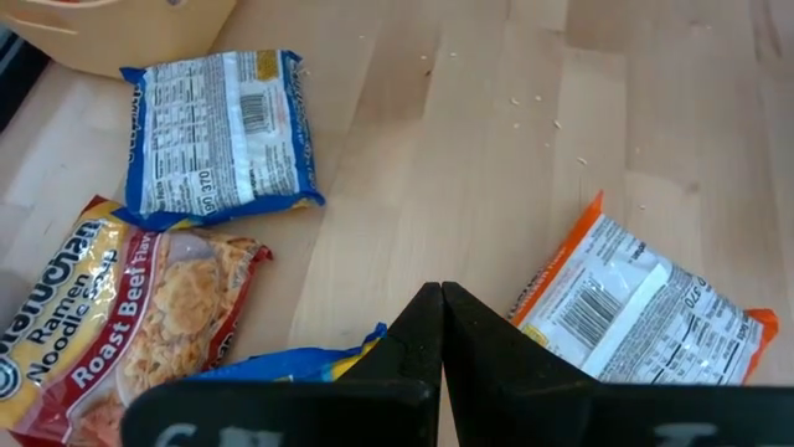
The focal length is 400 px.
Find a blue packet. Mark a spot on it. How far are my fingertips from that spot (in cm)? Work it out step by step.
Where the fingertips would meet: pixel (438, 298), depth ≈ 11.0 cm
Blue packet: pixel (221, 154), depth ≈ 23.7 cm
Ahead = object depth - fingertip depth = 23.7 - 11.0 = 12.7 cm
Right of the fingertips ≈ -11.6 cm
Down from the fingertips ≈ -6.3 cm
Total distance = √(ahead² + right² + down²) = √(12.7² + (-11.6)² + (-6.3)²) = 18.3 cm
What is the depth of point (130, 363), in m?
0.193
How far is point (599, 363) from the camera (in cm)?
19.3
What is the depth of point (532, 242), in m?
0.247
